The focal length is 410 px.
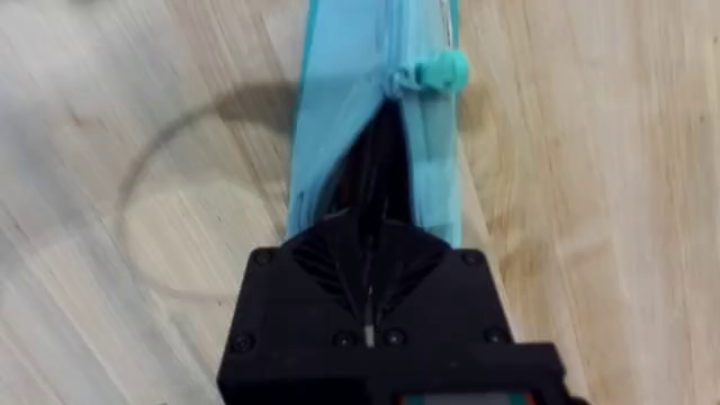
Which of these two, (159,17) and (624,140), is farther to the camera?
(624,140)

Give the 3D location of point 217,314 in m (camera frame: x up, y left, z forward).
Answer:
(-0.081, 0.101, 0.281)

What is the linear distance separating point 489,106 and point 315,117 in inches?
4.72

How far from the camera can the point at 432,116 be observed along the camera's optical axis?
194mm

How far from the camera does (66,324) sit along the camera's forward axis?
0.874ft

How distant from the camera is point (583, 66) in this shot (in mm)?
274

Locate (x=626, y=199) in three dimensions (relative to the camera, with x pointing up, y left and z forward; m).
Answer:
(-0.002, -0.196, 0.309)

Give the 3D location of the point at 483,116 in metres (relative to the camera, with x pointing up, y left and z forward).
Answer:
(0.053, -0.078, 0.272)

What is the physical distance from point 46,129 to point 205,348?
16.8 centimetres

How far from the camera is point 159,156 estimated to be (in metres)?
0.246

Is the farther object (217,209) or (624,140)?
(624,140)

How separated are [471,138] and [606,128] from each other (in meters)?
0.100

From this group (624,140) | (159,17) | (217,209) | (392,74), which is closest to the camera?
(392,74)

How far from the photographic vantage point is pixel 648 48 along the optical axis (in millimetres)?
278

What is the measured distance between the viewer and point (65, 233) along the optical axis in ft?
0.820

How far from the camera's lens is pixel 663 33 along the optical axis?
276 mm

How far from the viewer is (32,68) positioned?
0.222 metres

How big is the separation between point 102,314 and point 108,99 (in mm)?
139

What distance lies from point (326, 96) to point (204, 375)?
217mm

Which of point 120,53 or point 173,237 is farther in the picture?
point 173,237

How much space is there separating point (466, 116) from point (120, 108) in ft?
0.686

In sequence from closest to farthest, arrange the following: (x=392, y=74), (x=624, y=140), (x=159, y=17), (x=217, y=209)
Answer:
(x=392, y=74) → (x=159, y=17) → (x=217, y=209) → (x=624, y=140)

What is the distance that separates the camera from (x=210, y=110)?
0.799 ft
